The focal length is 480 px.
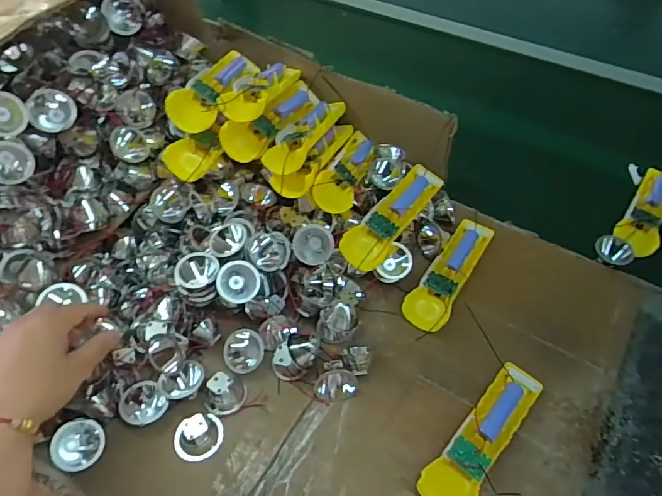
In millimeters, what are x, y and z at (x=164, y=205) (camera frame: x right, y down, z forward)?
(-197, -50, 579)

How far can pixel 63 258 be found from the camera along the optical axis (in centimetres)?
52.7

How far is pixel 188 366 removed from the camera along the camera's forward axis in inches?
18.91

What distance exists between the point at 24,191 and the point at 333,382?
0.372 m

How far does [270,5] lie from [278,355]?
2.595 ft

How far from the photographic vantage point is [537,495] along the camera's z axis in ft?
1.363

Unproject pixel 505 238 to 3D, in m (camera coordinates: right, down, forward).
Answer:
(0.226, -0.012, 0.607)

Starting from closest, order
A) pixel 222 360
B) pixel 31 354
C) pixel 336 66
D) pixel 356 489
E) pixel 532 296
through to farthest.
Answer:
pixel 31 354 → pixel 356 489 → pixel 222 360 → pixel 532 296 → pixel 336 66

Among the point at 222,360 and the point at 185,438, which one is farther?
the point at 222,360

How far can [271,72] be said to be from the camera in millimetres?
570

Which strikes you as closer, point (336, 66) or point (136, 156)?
point (136, 156)

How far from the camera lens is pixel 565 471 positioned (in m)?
0.422

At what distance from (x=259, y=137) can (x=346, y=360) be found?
0.270 meters

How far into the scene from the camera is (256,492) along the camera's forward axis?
1.446 ft

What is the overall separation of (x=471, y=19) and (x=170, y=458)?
115.0 cm

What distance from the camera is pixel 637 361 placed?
0.458m

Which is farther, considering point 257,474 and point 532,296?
point 532,296

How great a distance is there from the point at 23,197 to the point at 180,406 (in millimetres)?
264

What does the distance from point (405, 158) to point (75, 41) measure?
407 mm

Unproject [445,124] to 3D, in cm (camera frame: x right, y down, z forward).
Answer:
(13.1, -14.2, 54.0)

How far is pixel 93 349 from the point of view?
1.323 feet

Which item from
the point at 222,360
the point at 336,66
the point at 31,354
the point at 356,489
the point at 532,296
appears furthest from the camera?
the point at 336,66

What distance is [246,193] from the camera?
22.28 inches
